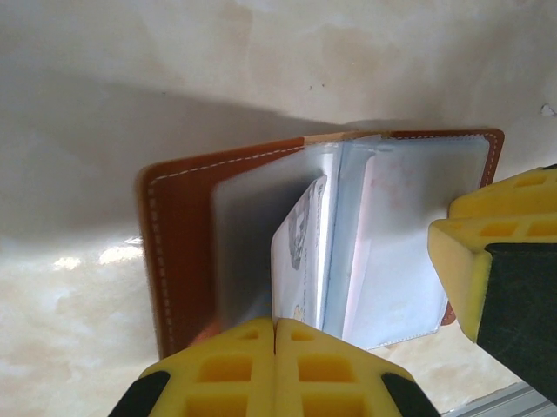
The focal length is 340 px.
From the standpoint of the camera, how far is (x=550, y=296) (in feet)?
0.28

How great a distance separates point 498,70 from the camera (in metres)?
0.14

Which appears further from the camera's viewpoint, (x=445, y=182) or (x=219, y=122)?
(x=445, y=182)

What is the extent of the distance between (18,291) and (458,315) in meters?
0.15

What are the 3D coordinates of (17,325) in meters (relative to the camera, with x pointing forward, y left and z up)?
(0.116, 0.088, -0.039)

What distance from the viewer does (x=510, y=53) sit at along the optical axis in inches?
5.43

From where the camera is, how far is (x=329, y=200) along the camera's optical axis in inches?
5.17

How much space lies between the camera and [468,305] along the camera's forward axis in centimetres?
10.6

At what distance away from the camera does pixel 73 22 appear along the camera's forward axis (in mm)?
91

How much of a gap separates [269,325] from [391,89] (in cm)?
9.7

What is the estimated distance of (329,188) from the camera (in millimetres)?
130

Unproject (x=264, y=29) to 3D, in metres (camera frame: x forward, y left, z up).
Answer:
(0.106, 0.003, 0.057)

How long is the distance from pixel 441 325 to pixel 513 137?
4.12 inches

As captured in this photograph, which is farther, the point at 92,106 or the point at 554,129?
the point at 554,129

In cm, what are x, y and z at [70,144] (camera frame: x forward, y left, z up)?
(10.2, 6.0, 2.0)

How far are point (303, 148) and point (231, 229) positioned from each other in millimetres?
39

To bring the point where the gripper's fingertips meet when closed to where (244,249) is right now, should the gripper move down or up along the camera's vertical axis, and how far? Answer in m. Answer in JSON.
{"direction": "up", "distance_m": 0.020}

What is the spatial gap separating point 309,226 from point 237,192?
0.03 m

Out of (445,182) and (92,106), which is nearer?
(92,106)

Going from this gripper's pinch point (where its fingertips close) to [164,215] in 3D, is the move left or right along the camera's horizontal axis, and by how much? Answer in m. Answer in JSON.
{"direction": "left", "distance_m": 0.038}

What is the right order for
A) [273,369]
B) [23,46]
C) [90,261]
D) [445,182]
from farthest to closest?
[445,182] > [90,261] > [23,46] > [273,369]

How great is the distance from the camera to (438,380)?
0.21 metres

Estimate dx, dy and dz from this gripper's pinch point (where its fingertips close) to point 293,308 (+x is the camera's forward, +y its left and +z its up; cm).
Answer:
(1.8, -0.6, 0.2)

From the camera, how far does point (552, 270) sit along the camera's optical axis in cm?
8.4

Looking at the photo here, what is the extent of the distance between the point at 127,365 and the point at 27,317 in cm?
4.1

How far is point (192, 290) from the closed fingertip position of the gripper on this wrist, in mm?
47

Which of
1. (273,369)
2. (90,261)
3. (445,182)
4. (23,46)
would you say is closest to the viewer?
(273,369)
